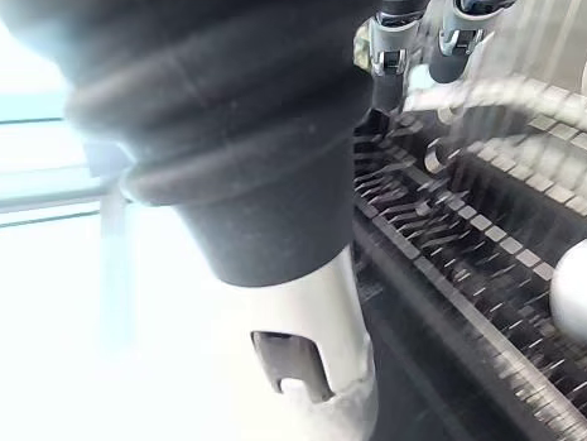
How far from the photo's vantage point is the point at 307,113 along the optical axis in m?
0.060

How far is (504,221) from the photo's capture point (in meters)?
0.450

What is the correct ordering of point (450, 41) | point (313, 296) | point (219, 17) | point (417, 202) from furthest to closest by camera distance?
point (417, 202) > point (450, 41) > point (313, 296) > point (219, 17)

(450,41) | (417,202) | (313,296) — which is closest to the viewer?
(313,296)

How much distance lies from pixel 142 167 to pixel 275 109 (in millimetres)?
26

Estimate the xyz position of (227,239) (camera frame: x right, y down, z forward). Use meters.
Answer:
(-0.013, 0.004, 0.073)

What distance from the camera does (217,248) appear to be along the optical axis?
74mm

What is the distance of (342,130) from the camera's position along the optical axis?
0.220 feet

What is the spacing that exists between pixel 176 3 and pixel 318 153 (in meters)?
0.032

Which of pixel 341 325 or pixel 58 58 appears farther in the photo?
pixel 341 325

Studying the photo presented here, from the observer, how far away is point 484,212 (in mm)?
468

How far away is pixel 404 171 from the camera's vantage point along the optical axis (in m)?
0.556

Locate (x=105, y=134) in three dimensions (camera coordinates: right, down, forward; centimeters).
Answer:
(-3.0, -1.4, 6.0)

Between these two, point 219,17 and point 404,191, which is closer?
point 219,17

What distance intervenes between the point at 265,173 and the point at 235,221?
1.3 centimetres

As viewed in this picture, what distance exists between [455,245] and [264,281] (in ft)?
1.367

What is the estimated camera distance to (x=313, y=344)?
0.088 meters

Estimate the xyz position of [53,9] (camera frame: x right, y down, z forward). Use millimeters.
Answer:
(-31, -27, 47)

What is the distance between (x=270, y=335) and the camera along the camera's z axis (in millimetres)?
85

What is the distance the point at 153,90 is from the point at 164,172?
1.4 centimetres

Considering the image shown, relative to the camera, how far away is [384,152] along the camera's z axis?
58.4 centimetres

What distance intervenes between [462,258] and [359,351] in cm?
37.9

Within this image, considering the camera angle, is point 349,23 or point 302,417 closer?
point 349,23
